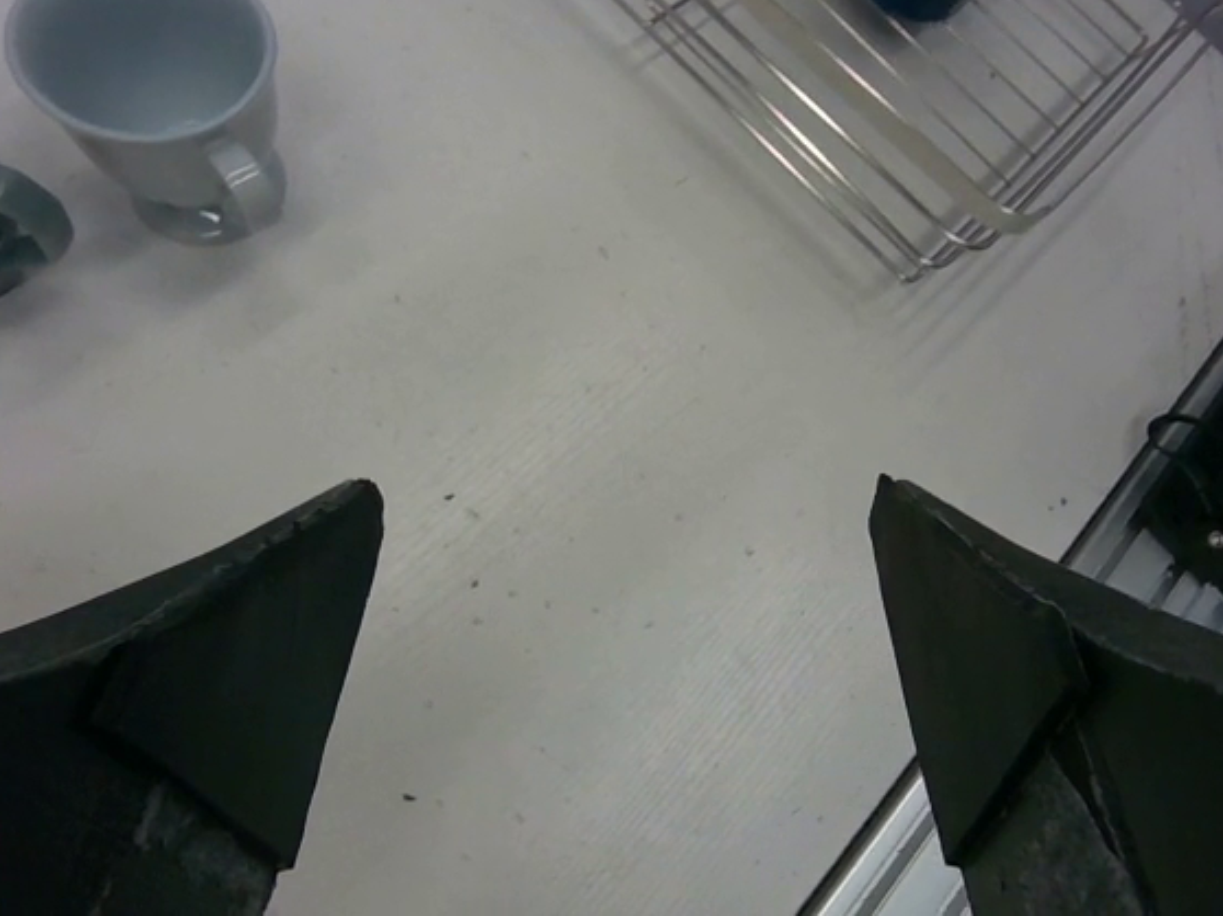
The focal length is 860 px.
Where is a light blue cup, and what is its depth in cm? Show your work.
Position in the image: (158, 84)
Endpoints: (90, 159), (259, 2)
Span in the image = √((259 − 90)² + (159 − 2)²) = 231 px
Real span ≈ 8.4 cm
Distance = focal length × real span ÷ span in the image = 860 × 8.4 ÷ 231 = 31.3 cm
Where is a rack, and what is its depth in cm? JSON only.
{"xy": [827, 62], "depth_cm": 37.5}
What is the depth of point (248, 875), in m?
0.102
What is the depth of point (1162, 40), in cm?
57.6
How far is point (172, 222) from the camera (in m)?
0.371
